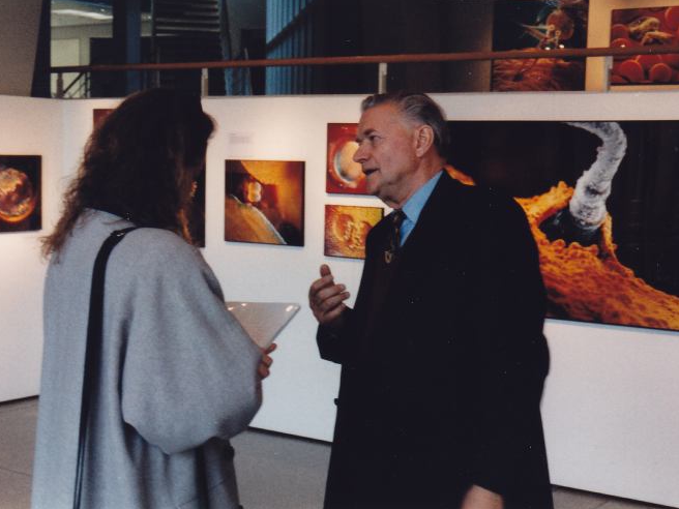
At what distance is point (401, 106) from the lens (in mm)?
2757

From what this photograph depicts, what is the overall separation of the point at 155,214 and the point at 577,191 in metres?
4.11

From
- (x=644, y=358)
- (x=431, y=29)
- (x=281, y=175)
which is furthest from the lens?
(x=431, y=29)

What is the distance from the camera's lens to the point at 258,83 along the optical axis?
35.1 ft

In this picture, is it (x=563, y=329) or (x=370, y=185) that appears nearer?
(x=370, y=185)

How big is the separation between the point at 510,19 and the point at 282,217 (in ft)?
13.1

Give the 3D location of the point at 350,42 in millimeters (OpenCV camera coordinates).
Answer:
(123, -2400, 10667)

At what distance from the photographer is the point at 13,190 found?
26.3ft

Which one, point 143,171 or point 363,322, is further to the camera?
point 363,322

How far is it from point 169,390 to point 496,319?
0.81 meters

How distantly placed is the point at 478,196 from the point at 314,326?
4.69m

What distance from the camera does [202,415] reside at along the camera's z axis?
211cm

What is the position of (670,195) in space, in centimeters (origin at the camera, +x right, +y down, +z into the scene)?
(197, -35, 559)

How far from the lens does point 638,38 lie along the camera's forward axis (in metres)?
9.22

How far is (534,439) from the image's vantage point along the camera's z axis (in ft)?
7.57

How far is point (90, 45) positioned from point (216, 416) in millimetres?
11868

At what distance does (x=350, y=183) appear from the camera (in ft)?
22.3

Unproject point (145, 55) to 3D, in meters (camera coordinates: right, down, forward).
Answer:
(-2.55, -2.62, 12.35)

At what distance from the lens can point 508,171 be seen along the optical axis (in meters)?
6.11

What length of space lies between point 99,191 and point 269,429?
537 cm

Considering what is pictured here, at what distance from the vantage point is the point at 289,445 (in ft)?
23.2

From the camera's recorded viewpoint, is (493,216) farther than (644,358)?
No

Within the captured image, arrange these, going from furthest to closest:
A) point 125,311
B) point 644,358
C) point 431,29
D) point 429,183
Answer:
1. point 431,29
2. point 644,358
3. point 429,183
4. point 125,311
